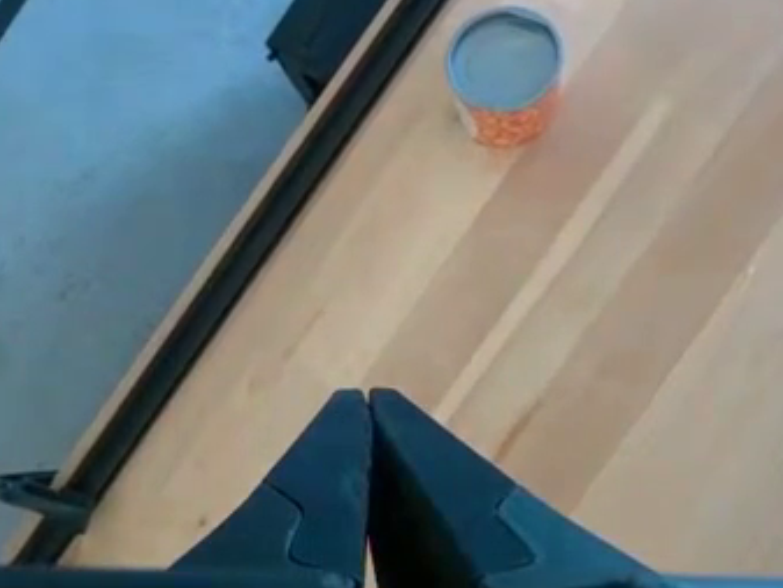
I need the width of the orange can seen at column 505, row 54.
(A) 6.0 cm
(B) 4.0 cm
A
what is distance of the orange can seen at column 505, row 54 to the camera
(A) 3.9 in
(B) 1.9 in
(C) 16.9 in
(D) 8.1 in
C
